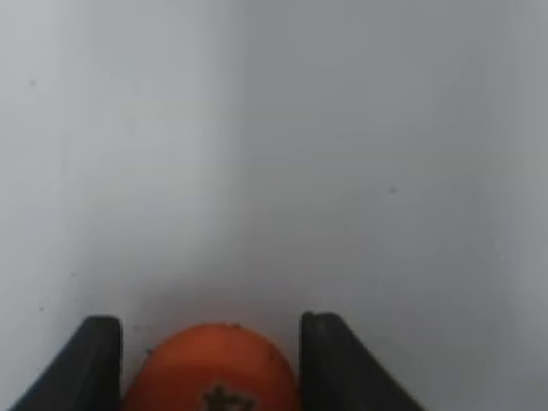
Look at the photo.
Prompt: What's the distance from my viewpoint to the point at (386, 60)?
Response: Somewhere near 118 millimeters.

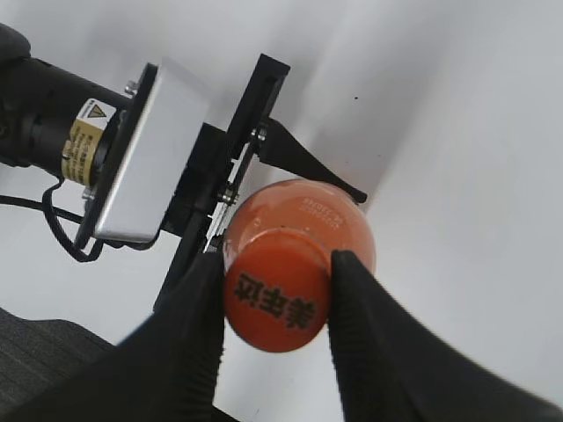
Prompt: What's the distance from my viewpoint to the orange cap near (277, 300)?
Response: Somewhere near 110 millimeters.

